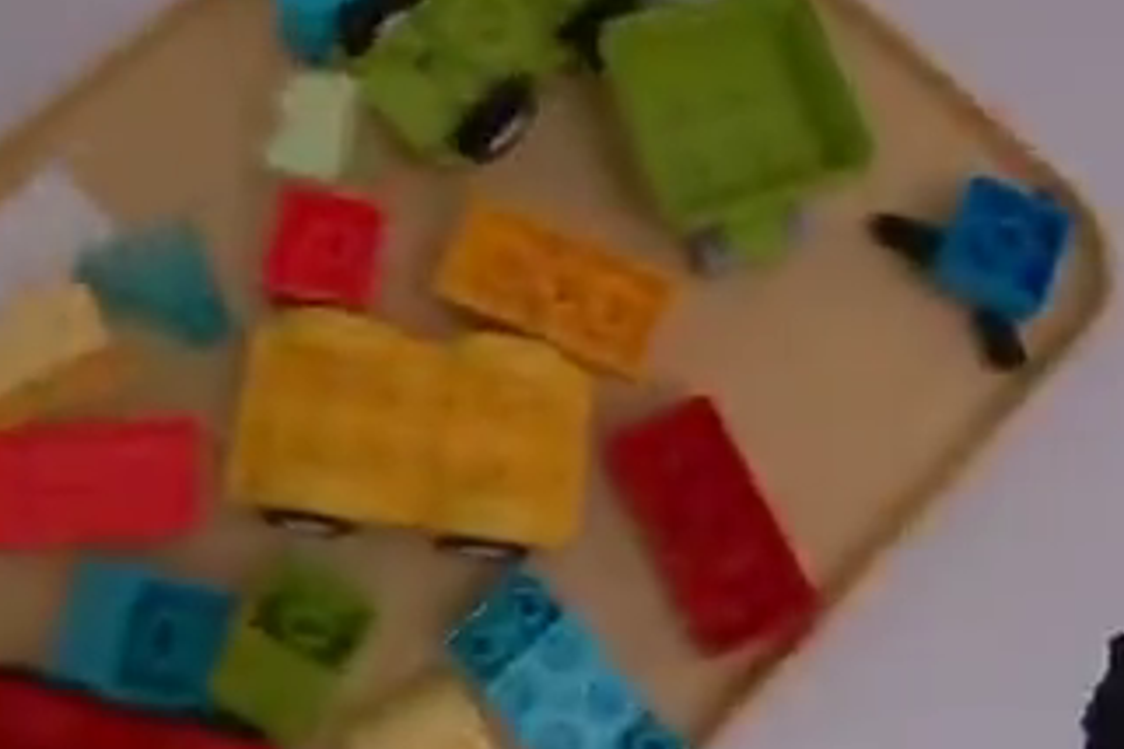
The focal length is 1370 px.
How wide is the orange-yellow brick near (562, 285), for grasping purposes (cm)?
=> 3.3cm
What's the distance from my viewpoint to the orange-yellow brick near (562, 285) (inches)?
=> 15.5in
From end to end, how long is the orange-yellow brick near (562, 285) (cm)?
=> 6.5cm
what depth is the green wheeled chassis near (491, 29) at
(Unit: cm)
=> 41.7cm
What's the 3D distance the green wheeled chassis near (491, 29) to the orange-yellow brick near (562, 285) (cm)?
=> 8.2cm
